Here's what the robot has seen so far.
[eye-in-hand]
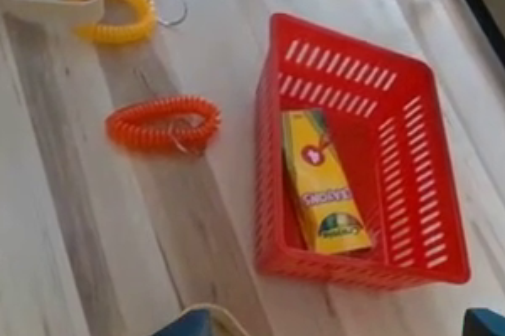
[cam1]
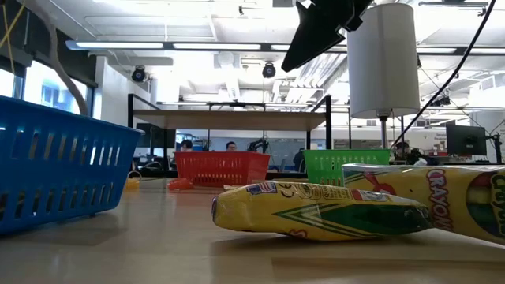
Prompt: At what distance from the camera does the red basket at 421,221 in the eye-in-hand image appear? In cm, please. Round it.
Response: 33cm.

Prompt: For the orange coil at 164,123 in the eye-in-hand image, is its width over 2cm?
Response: Yep.

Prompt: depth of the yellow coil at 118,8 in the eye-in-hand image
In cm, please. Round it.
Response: 33cm.

